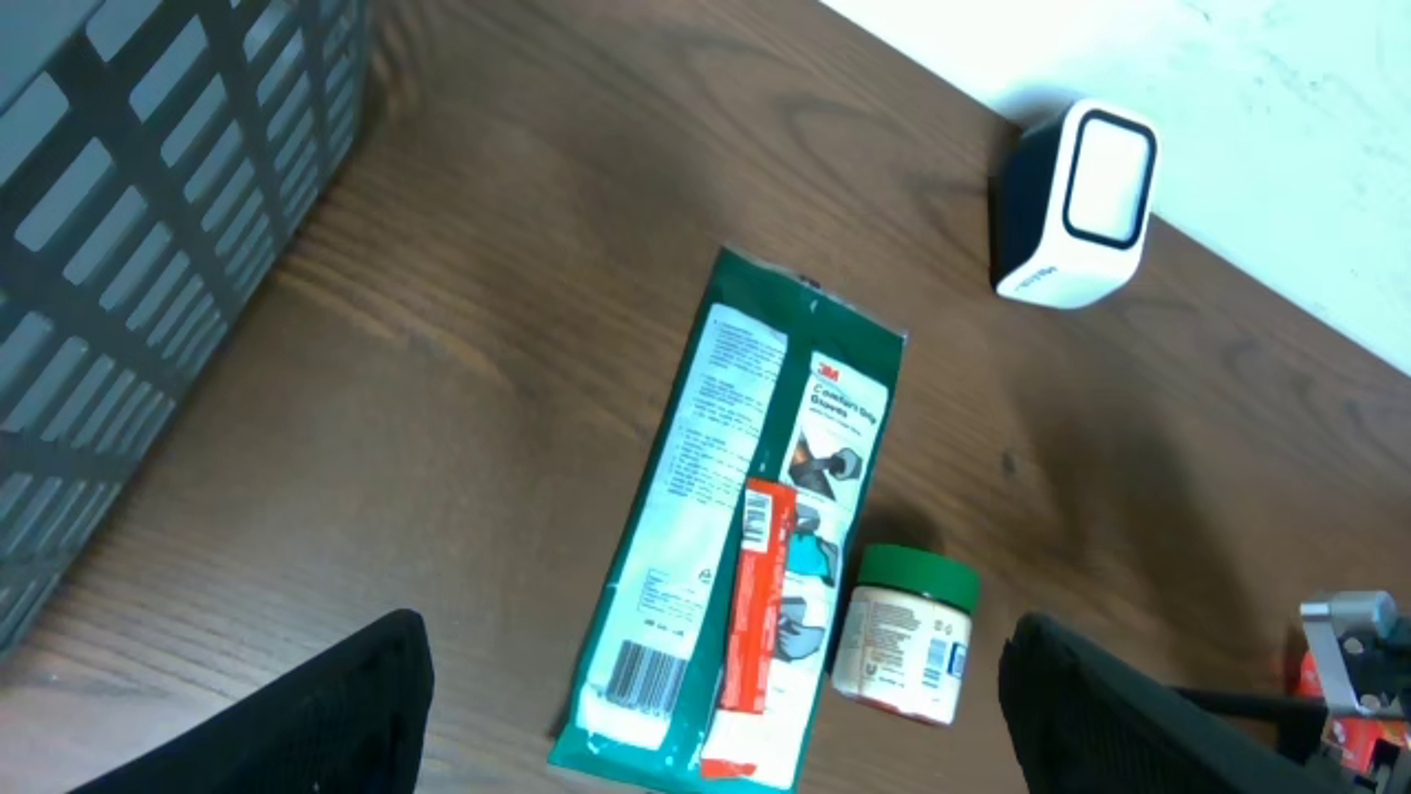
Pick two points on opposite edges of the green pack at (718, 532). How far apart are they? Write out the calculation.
Actual span: about 12.6 cm
Opposite edges: (634, 505), (838, 570)
Span in pixels = sqrt((838 - 634)^2 + (570 - 505)^2) = 214 px
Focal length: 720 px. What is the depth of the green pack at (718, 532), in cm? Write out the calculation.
Depth = focal length * actual span / span in pixels = 720 * 12.6 / 214 = 42.4 cm
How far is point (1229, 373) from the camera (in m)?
0.60
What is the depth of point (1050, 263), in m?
0.47
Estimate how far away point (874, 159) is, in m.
0.51
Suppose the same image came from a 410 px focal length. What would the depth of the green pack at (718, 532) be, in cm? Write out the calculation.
Depth = focal length * actual span / span in pixels = 410 * 12.6 / 214 = 24.1 cm
